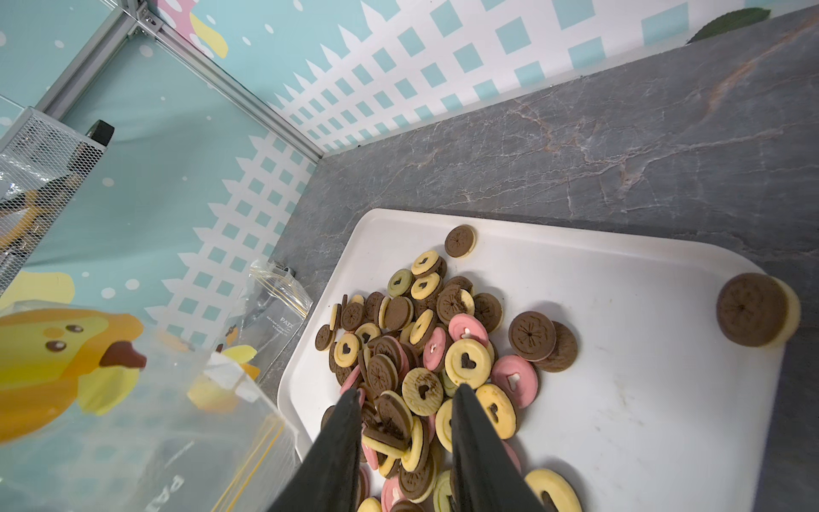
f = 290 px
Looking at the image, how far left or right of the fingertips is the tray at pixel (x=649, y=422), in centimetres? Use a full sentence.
The TCP must translate sideways to align with the tray at pixel (x=649, y=422), by 12.6 centimetres to the right.

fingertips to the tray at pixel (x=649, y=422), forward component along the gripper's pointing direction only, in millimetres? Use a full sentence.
The gripper's remaining advance to be level with the tray at pixel (x=649, y=422) is 32 millimetres.

